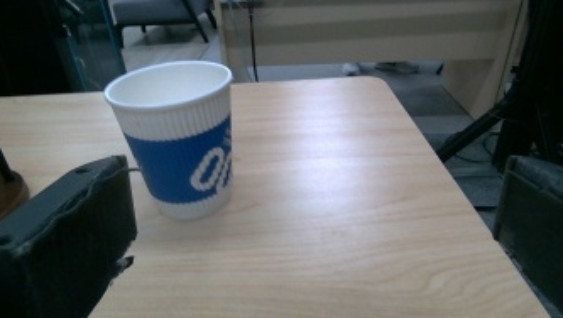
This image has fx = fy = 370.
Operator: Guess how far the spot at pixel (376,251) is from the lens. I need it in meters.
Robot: Its depth is about 0.225 meters.
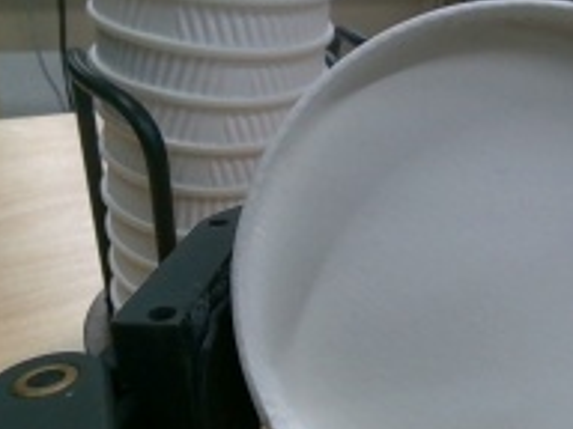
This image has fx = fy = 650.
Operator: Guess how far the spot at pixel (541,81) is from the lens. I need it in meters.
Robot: Its depth is about 0.075 meters.
